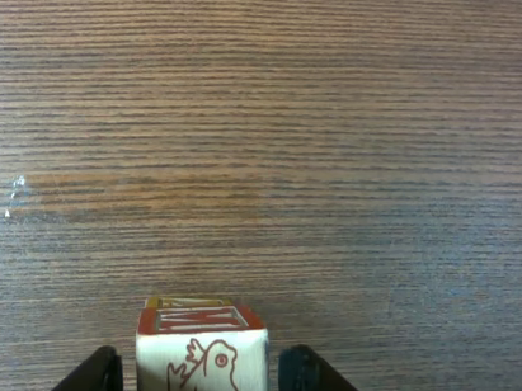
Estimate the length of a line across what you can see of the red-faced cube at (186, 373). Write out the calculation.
True span: about 2.8 cm
Endpoints: (137, 373), (267, 373)
Span in the image = 267 - 137 = 130 px
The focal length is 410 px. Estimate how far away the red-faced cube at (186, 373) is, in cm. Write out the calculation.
Depth = focal length * true span / span in the image = 410 * 2.8 / 130 = 8.8 cm
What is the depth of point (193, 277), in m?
0.152
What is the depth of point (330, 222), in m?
0.157
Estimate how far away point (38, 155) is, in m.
0.148
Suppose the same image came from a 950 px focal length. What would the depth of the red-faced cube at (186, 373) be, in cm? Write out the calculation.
Depth = focal length * true span / span in the image = 950 * 2.8 / 130 = 20.5 cm
